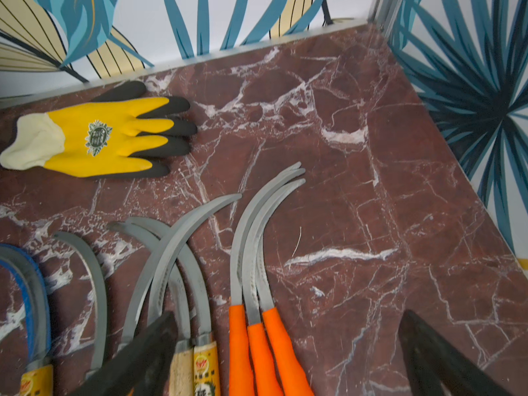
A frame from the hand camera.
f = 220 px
Input: From the wrist cam's point of view, where is the orange-handled sickle located at (240,381) relative to the gripper's aim, horizontally and vertically?
Output: 44 mm to the left / 148 mm down
Input: How far is the orange handle located at (295,384) laterally from where the fingertips are?
Output: 7 mm to the right
Input: Depth reading at the orange handle located at (295,384)?
Output: ~203 mm
Input: Distance the end effector must still advance to draw even with the orange-handled sickle located at (240,381)?
Output: ~49 mm
